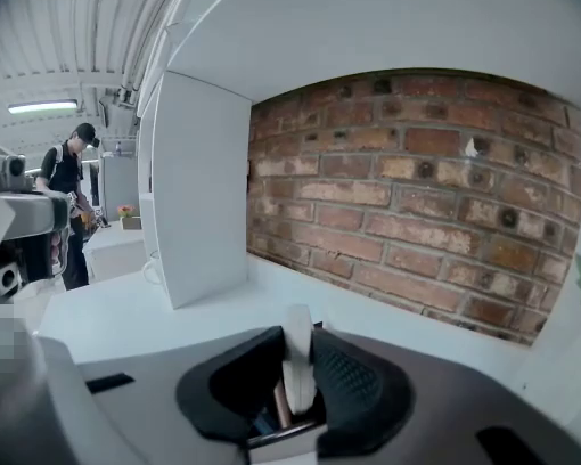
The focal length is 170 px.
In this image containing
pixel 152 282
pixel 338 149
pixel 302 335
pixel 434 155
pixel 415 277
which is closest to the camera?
pixel 302 335

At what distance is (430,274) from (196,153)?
0.540 metres

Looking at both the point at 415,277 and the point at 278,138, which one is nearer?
the point at 415,277

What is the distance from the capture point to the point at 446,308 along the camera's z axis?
255 millimetres

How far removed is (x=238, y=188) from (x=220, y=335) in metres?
0.343

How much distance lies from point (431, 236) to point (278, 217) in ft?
1.276

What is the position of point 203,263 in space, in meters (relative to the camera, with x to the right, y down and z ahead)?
(-0.212, 0.074, 0.391)

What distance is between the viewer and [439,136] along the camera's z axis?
23.3 centimetres

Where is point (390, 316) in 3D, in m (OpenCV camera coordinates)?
(0.183, 0.152, 0.265)

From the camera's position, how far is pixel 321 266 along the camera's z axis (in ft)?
1.432

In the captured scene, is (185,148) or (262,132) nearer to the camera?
(185,148)

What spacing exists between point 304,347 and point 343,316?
0.267m

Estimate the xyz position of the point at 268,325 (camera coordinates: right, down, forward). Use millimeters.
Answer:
(-47, 190, 323)

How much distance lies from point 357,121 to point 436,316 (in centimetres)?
45.2

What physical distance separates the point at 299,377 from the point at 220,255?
0.384m

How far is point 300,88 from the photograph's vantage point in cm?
39.6

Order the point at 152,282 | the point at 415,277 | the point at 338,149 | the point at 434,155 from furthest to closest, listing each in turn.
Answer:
the point at 152,282 → the point at 338,149 → the point at 415,277 → the point at 434,155

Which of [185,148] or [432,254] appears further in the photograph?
[185,148]

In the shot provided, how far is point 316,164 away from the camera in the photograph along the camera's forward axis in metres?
0.407

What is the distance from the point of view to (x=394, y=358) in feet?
0.184

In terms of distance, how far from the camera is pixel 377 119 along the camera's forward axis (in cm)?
29.9

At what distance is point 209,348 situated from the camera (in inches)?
2.69

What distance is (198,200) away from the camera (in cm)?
35.7
